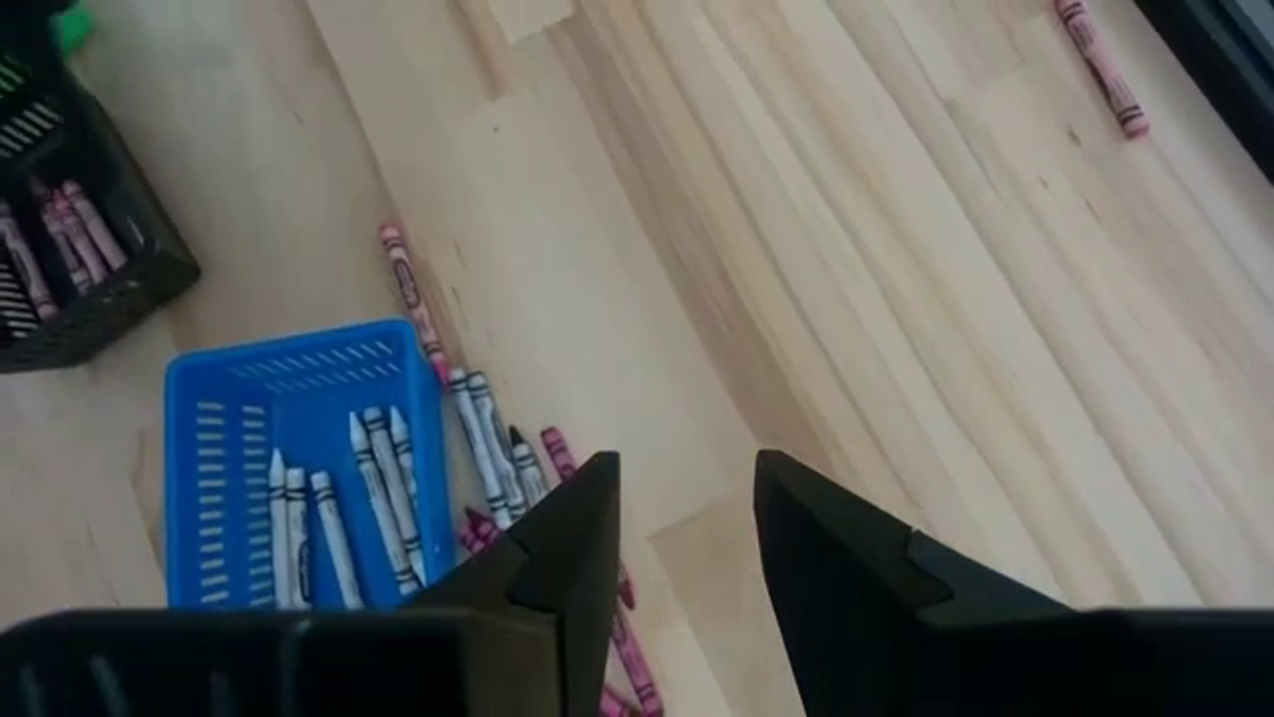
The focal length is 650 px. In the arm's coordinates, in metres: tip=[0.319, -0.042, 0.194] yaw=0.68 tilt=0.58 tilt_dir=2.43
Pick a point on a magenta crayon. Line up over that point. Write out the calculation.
Magenta crayon: at (82, 206)
Going straight down, the gripper lands at: (700, 490)
Offset right in the picture ≈ -0.335 m
Offset up in the picture ≈ 0.152 m
Picture right, in the arm's axes = (cos(yaw), sin(yaw)) = (cos(0.68), sin(0.68)) = (0.778, 0.629)
Picture up, in the arm's axes = (-sin(yaw), cos(yaw)) = (-0.629, 0.778)
Move = offset right × picture right + offset up × picture up = -0.335 × (0.778, 0.629) + 0.152 × (-0.629, 0.778) = (-0.356, -0.092) m
Target = tip + move = (0.319, -0.042) + (-0.356, -0.092) = (-0.037, -0.134) m
Distance to move = √((-0.356)² + (-0.092)²) = 0.368 m
Lined up already (within 0.02 m)? 0.368 ≥ 0.02, so no
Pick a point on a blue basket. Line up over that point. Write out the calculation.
Blue basket: at (263, 397)
Going straight down, the gripper lands at: (700, 490)
Offset right in the picture ≈ -0.211 m
Offset up in the picture ≈ 0.043 m
Picture right, in the arm's axes = (cos(yaw), sin(yaw)) = (cos(0.68), sin(0.68)) = (0.778, 0.629)
Picture up, in the arm's axes = (-sin(yaw), cos(yaw)) = (-0.629, 0.778)
Move = offset right × picture right + offset up × picture up = -0.211 × (0.778, 0.629) + 0.043 × (-0.629, 0.778) = (-0.191, -0.099) m
Target = tip + move = (0.319, -0.042) + (-0.191, -0.099) = (0.128, -0.141) m
Distance to move = √((-0.191)² + (-0.099)²) = 0.215 m
Lined up already (within 0.02 m)? 0.215 ≥ 0.02, so no
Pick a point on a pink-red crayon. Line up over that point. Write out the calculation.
Pink-red crayon: at (1089, 32)
Going straight down, the gripper lands at: (700, 490)
Offset right in the picture ≈ 0.199 m
Offset up in the picture ≈ 0.226 m
Picture right, in the arm's axes = (cos(yaw), sin(yaw)) = (cos(0.68), sin(0.68)) = (0.778, 0.629)
Picture up, in the arm's axes = (-sin(yaw), cos(yaw)) = (-0.629, 0.778)
Move = offset right × picture right + offset up × picture up = 0.199 × (0.778, 0.629) + 0.226 × (-0.629, 0.778) = (0.013, 0.301) m
Target = tip + move = (0.319, -0.042) + (0.013, 0.301) = (0.332, 0.259) m
Distance to move = √(0.013² + 0.301²) = 0.301 m
Lined up already (within 0.02 m)? 0.301 ≥ 0.02, so no
